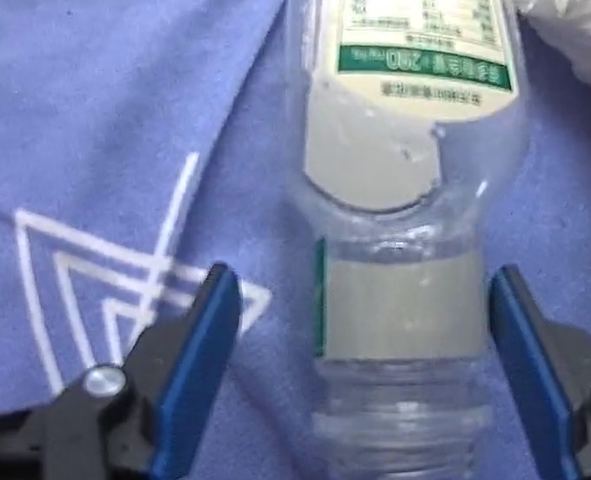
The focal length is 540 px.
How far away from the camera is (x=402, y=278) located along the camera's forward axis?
109 mm

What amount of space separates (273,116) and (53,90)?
0.08 m

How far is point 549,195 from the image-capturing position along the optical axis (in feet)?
0.57

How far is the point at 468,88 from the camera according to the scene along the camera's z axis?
108 mm

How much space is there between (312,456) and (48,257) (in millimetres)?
95

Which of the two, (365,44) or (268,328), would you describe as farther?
(268,328)

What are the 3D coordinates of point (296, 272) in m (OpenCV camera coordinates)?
(0.000, 0.009, 0.157)

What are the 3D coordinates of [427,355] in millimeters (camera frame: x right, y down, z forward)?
(27, 25, 108)

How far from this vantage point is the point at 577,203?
0.17m

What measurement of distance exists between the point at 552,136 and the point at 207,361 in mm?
149

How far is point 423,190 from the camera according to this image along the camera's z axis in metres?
0.11

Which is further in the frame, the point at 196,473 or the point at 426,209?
the point at 196,473

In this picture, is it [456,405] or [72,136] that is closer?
[456,405]

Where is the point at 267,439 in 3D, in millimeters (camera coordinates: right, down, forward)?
(-9, 57, 145)

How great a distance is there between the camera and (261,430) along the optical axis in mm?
145

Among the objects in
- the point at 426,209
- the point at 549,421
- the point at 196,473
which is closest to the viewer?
the point at 549,421

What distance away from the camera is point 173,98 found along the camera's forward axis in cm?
16.6

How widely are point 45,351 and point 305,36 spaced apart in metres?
0.11

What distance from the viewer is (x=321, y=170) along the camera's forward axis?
112mm

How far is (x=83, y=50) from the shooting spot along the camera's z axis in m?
0.17

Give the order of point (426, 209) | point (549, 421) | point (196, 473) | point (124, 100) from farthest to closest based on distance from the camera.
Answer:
point (124, 100)
point (196, 473)
point (426, 209)
point (549, 421)

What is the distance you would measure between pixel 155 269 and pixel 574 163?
14.9 cm
